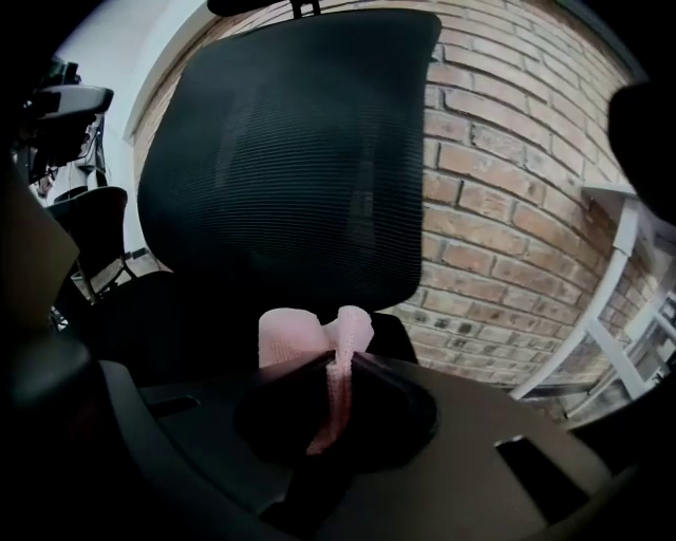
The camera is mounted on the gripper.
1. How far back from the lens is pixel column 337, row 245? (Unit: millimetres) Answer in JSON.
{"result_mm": 166}
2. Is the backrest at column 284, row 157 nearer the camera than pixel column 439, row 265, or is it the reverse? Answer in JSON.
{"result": "backrest at column 284, row 157"}
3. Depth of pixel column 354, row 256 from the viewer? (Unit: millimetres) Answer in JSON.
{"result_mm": 168}
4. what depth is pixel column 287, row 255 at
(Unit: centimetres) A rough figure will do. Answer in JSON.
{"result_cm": 18}
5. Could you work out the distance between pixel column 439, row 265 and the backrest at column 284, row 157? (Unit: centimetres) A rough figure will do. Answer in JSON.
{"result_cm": 34}
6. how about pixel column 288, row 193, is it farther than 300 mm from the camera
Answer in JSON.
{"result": false}
